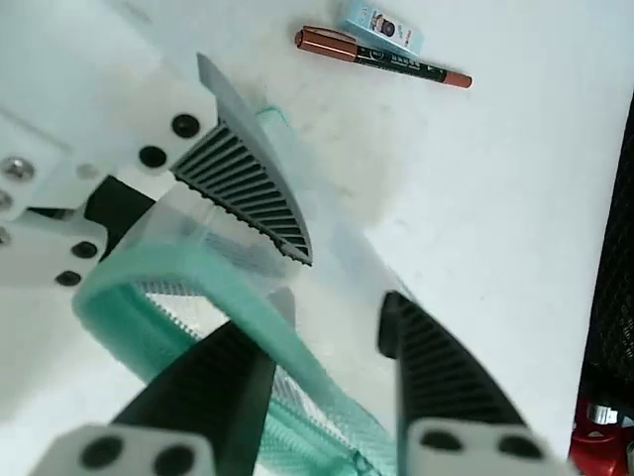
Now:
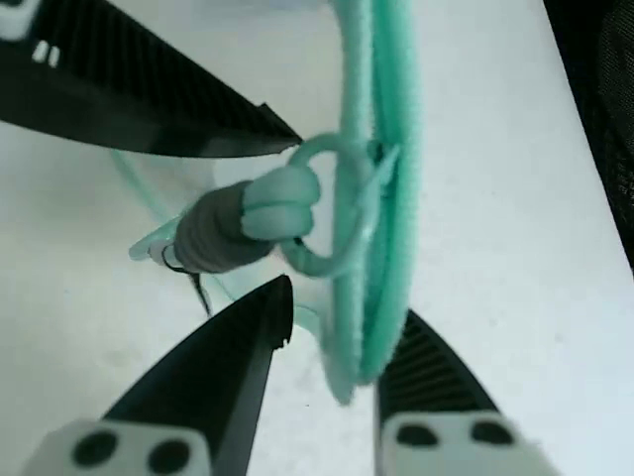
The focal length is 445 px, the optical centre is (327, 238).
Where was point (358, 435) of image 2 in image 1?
hidden
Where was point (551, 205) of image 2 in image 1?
[480, 279]
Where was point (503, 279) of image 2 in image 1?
hidden
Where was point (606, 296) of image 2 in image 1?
[496, 369]
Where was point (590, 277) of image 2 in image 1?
[489, 349]
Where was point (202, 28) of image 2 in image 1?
[228, 19]
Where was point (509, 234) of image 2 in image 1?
[434, 292]
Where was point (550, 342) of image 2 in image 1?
hidden
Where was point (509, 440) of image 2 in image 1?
on the gripper
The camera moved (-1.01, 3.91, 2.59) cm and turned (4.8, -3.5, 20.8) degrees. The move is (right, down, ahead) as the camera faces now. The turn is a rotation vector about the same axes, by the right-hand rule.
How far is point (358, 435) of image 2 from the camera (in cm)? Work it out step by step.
Match in image 1: hidden, so can't triangulate
Depth by eye ~ 27.9 cm
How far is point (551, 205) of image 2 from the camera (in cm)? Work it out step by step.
Match in image 1: (480, 279)
Lens distortion: small
Corrected for the turn = (480, 279) rotated by (-4.8, 3.5, -20.8) degrees = (523, 254)
Parallax in y = 254 - 205 = 49 px
Pixels from centre = 254 - 238 = 16 px
Depth = (focal length * move down - pixels from centre * move ahead) / parallax = (445 * 3.91 - 16 * 2.59) / 49 = (1739.95 - 41.44) / 49 = 1698.51 / 49 = 34.7 cm
